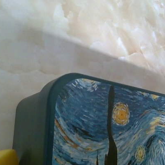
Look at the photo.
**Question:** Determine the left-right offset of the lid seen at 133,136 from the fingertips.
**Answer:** 0.8 inches right.

